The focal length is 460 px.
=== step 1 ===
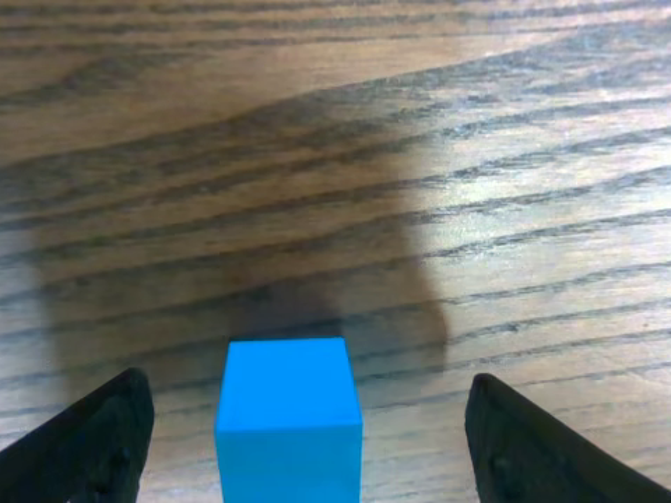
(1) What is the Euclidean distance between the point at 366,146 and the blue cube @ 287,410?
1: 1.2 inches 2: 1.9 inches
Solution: 2
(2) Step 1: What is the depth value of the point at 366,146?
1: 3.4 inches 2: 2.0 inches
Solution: 1
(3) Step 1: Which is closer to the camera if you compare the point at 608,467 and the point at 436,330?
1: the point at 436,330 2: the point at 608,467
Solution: 2
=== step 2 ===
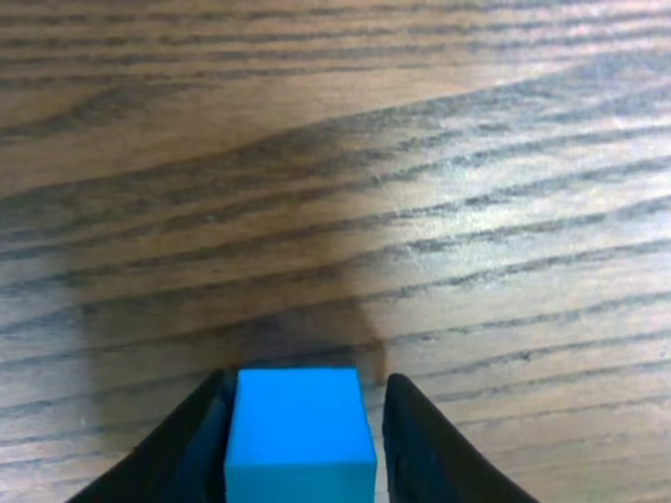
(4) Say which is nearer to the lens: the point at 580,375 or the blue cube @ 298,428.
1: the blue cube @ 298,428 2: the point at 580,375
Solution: 1
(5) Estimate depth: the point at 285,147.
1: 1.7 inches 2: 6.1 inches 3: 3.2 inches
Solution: 3
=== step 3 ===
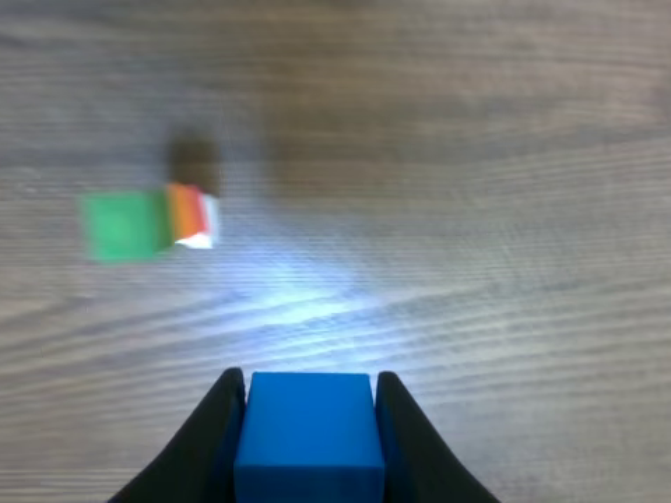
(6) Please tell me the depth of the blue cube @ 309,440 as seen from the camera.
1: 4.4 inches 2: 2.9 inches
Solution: 2
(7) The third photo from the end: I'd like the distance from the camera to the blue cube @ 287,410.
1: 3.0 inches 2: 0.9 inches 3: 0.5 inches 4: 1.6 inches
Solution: 1
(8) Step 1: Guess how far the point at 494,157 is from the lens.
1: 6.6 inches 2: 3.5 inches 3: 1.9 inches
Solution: 2
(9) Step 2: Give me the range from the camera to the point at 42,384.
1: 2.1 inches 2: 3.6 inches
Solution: 2
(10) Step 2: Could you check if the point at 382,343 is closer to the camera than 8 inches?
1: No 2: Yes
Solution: 2
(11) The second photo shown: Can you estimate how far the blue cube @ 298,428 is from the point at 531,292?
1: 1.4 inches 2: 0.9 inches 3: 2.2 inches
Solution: 3
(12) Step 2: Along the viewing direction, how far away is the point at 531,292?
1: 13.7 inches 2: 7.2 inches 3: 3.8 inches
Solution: 3
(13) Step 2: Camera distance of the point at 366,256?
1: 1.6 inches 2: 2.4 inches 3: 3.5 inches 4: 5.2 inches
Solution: 3
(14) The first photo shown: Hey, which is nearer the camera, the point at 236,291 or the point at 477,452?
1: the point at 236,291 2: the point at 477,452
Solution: 2
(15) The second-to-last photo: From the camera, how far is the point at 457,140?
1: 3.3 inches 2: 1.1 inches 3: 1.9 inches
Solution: 1
